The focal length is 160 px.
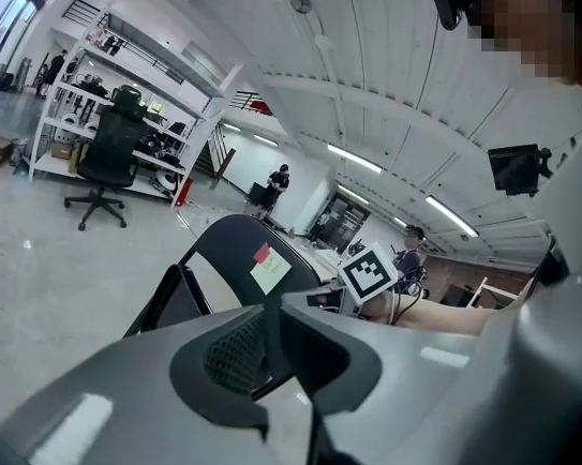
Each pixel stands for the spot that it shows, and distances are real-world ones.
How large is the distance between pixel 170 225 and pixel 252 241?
1.854m

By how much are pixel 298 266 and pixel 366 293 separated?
0.663 ft

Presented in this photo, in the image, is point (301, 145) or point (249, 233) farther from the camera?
point (301, 145)

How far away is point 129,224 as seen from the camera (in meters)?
1.175

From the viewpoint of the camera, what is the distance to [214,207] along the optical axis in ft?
10.967

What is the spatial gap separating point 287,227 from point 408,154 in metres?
3.880

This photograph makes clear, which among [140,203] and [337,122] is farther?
[337,122]

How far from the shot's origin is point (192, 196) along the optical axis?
286.8cm

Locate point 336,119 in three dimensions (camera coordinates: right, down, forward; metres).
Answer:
(0.918, -2.180, 2.749)

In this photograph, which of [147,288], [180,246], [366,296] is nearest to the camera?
[366,296]

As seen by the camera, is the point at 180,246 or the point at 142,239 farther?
the point at 180,246

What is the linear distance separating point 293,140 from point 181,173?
351.4 cm

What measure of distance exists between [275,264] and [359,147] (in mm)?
3713

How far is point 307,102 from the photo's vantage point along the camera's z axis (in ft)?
8.787

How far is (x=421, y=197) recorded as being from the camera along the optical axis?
3.219 m

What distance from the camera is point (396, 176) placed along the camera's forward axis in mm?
3274

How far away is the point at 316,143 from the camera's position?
409.1 centimetres

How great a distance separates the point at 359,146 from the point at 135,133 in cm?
378.4

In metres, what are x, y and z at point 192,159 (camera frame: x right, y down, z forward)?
(-1.487, -1.134, 2.078)

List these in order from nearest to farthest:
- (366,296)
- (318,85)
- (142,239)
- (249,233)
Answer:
(366,296)
(249,233)
(142,239)
(318,85)

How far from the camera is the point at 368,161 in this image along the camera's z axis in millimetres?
2821

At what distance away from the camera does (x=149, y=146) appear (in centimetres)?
143.1

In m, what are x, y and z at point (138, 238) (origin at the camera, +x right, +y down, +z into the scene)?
(-1.427, 0.064, 1.152)
